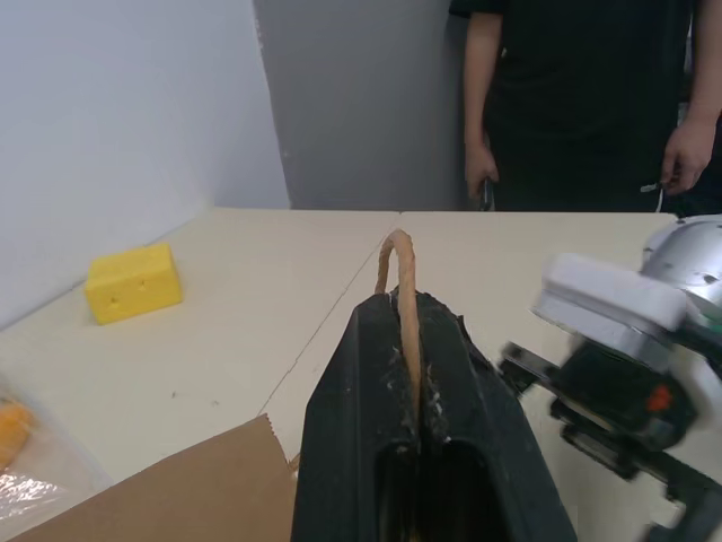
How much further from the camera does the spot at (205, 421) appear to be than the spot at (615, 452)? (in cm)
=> 17.5 centimetres
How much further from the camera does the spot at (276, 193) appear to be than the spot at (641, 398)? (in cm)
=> 87.1 centimetres
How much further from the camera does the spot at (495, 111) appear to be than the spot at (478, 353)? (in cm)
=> 87.6 centimetres
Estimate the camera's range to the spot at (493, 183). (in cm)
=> 102.5 centimetres
